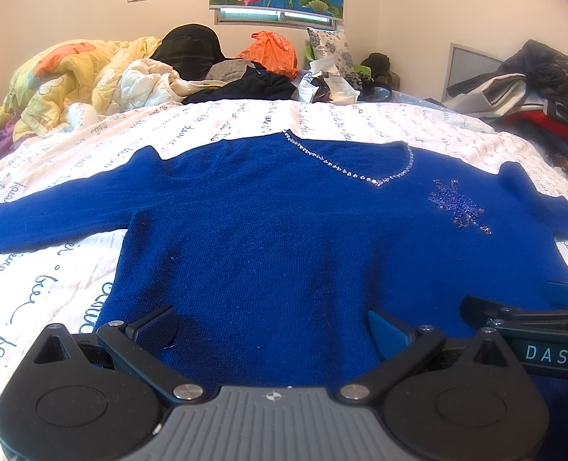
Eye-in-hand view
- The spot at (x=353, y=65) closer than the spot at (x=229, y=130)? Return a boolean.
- false
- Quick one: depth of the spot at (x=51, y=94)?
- 519 mm
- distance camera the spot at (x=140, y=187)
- 257 mm
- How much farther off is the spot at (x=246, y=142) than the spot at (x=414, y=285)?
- 193 mm
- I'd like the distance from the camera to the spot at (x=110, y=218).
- 207 mm
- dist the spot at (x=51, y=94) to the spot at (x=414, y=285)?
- 906 mm
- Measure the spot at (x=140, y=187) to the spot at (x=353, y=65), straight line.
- 2628 mm
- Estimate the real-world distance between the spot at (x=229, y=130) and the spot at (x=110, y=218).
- 268 mm
